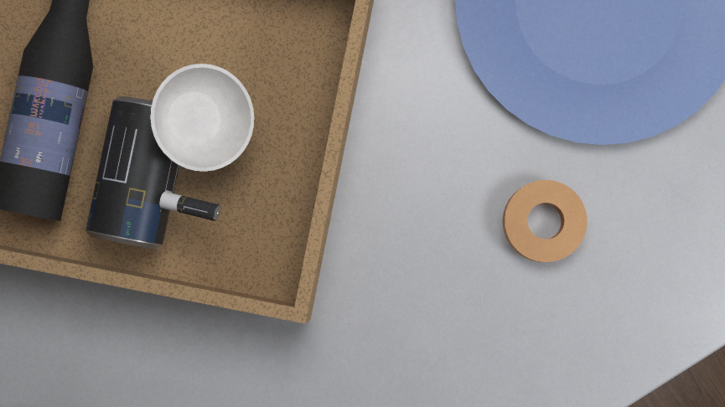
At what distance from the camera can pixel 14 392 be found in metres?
1.033

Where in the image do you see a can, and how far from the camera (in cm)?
(131, 179), 97.3 cm

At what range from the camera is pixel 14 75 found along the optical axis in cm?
104.5

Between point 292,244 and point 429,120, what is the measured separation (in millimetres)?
165

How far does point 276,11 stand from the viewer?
104.6 centimetres

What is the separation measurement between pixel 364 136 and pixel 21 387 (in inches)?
14.79

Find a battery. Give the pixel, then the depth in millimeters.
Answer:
(189, 206), 973 millimeters

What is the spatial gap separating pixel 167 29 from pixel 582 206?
1.315 ft

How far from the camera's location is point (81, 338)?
1.035 meters

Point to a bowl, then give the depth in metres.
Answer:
(202, 117), 0.991 metres

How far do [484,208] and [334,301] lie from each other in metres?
0.157

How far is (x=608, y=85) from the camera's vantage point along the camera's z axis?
103.7 cm

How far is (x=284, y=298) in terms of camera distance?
1032 mm

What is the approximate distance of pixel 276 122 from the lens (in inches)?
40.95

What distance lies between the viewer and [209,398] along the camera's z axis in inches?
40.57

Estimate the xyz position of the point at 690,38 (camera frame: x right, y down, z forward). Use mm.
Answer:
(291, -146, 1035)

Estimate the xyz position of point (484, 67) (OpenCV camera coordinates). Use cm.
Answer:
(10.7, -12.0, 103.0)
